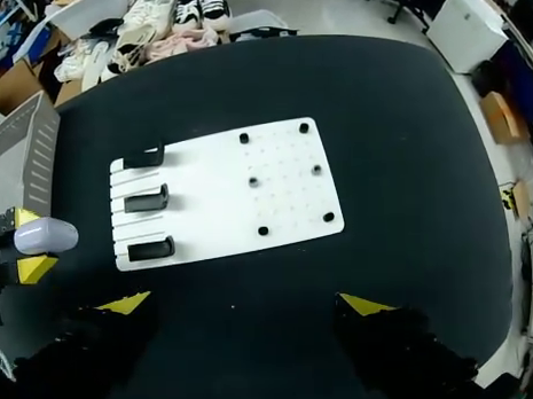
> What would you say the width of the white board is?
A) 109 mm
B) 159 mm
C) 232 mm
B
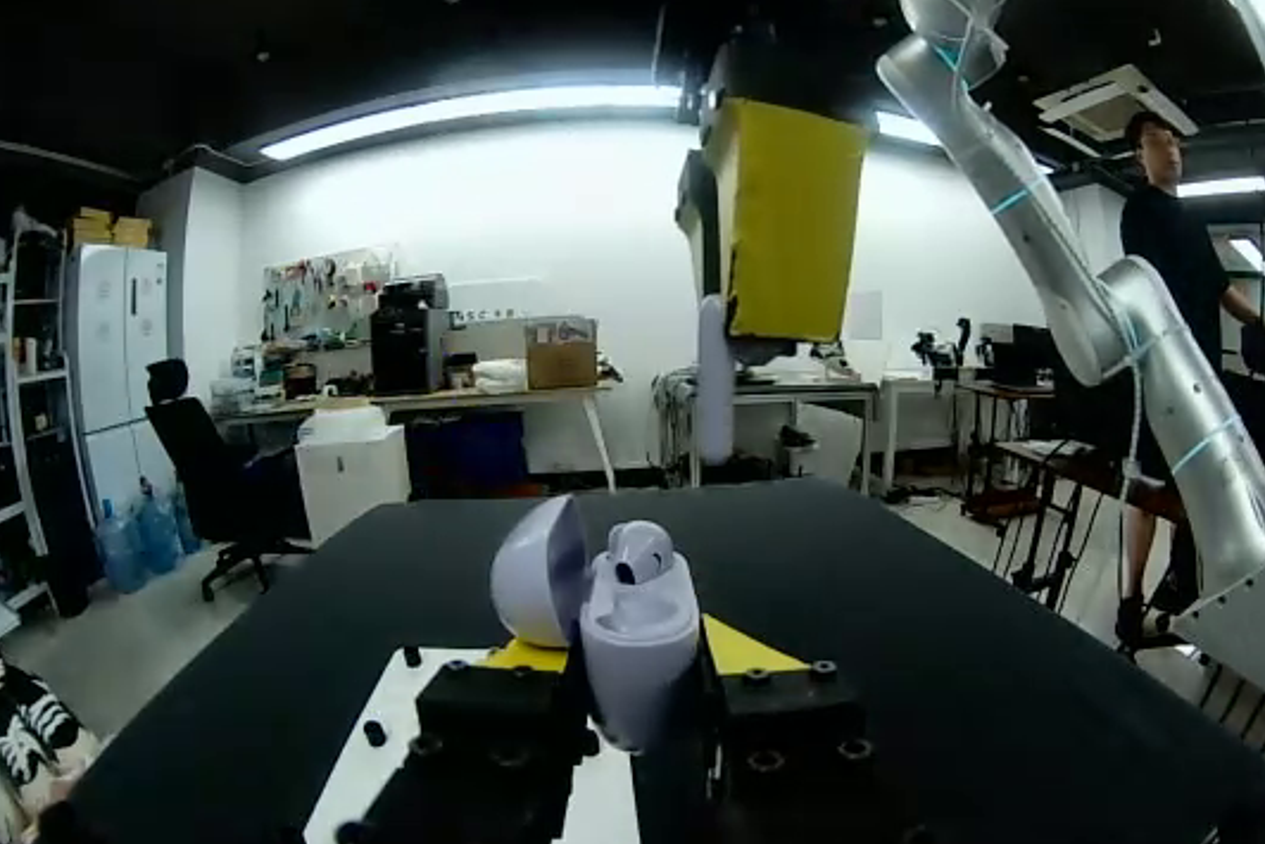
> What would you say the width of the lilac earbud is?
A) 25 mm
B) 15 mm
B
